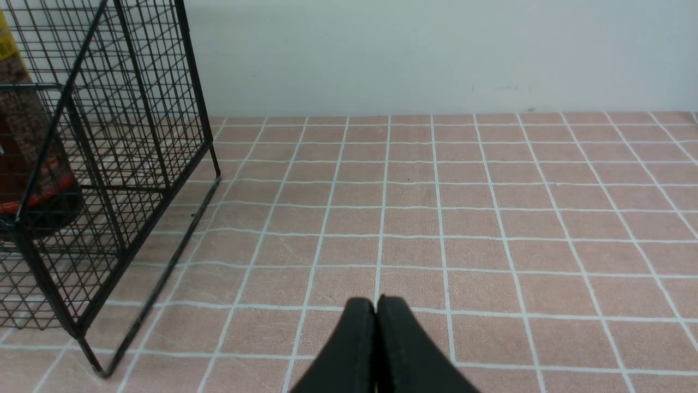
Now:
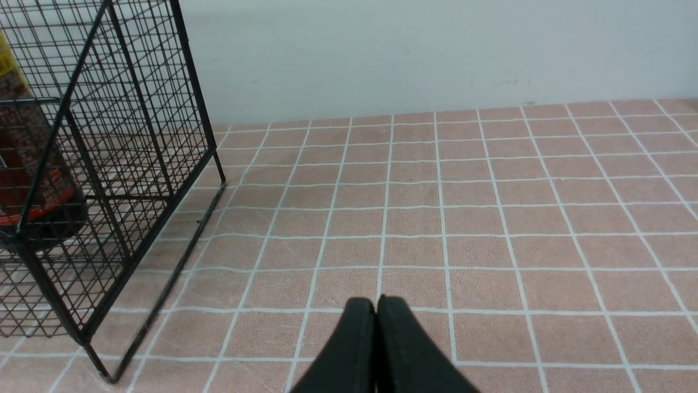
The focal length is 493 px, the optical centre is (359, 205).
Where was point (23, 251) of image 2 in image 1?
[21, 241]
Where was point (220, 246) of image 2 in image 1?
[215, 241]
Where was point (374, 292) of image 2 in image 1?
[372, 291]
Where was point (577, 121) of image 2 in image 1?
[572, 128]
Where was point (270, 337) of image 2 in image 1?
[267, 333]
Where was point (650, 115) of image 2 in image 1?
[643, 125]
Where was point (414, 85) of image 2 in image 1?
[412, 86]
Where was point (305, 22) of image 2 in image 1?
[305, 18]
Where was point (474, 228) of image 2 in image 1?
[472, 230]
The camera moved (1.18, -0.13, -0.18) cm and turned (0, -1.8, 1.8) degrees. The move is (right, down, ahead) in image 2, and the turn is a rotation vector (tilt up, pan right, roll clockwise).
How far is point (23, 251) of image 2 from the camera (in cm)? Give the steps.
Same point in image 1: (21, 241)
Lens distortion: small
Corrected for the turn = (21, 241) rotated by (0, 1.8, -1.8) degrees = (45, 250)
Parallax in x = 45 - 23 = 22 px
Pixels from centre = 45 - 359 = -314 px
Depth = (focal length * move right - pixels from centre * move ahead) / parallax = (493 * 1.18 - (-314) * (-0.18)) / 22 = (581.74 - 56.52) / 22 = 525.22 / 22 = 23.9 cm
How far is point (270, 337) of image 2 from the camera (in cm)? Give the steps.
Same point in image 1: (267, 333)
Lens distortion: small
Corrected for the turn = (267, 333) rotated by (0, 1.8, -1.8) degrees = (287, 335)
Parallax in x = 287 - 270 = 17 px
Pixels from centre = 287 - 359 = -72 px
Depth = (focal length * move right - pixels from centre * move ahead) / parallax = (493 * 1.18 - (-72) * (-0.18)) / 17 = (581.74 - 12.96) / 17 = 568.78 / 17 = 33.5 cm
